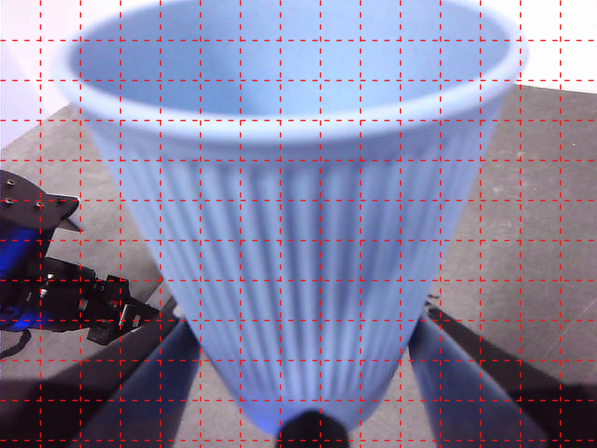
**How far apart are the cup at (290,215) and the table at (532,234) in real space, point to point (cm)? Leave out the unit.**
51.1

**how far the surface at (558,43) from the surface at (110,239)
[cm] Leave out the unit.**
70.2

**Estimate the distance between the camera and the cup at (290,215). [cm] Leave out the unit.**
5.8

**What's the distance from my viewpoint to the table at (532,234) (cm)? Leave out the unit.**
49.4

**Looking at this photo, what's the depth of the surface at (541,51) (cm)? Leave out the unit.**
64.1

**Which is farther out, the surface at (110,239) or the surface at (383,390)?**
surface at (110,239)

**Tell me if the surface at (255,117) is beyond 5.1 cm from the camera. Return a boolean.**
True

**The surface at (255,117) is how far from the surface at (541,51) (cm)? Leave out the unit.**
68.6

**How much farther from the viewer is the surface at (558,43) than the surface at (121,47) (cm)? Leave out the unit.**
54.3

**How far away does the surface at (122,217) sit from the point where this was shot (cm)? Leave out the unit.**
60.4

